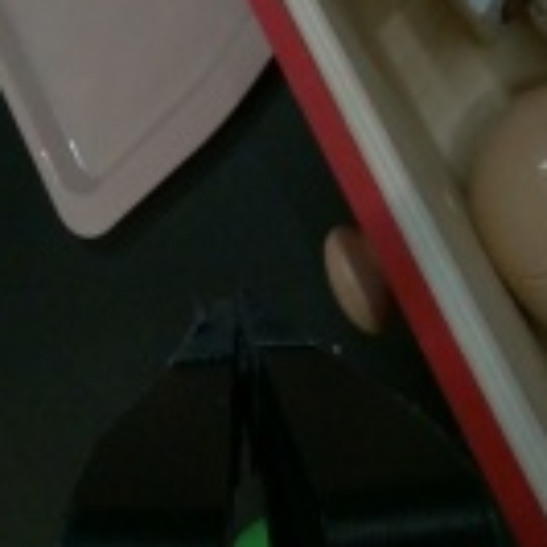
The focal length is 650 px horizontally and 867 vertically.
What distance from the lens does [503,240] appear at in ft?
0.559

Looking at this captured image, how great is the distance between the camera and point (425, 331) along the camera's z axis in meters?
0.127

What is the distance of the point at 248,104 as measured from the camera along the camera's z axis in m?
0.245

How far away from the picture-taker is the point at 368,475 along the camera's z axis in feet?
0.267

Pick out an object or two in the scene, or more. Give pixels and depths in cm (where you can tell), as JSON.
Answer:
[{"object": "open drawer", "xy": [524, 347]}, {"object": "round knob", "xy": [351, 273], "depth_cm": 19.2}]

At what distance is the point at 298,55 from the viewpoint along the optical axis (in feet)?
0.448

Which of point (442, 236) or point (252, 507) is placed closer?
point (442, 236)

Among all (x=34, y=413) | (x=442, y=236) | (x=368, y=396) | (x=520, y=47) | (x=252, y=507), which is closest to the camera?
(x=368, y=396)

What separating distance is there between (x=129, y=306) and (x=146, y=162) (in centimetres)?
4.6

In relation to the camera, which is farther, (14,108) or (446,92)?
(14,108)

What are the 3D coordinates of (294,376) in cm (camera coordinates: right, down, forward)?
(0.3, 1.2, 10.6)

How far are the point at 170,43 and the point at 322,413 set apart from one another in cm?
18.6

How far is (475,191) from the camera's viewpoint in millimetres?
178

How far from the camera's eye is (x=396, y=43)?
209 millimetres

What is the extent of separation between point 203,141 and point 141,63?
0.136ft

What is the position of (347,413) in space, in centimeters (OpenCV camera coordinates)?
(1.0, 1.5, 9.5)

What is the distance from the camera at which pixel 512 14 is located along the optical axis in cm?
18.4

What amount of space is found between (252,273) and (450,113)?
83mm
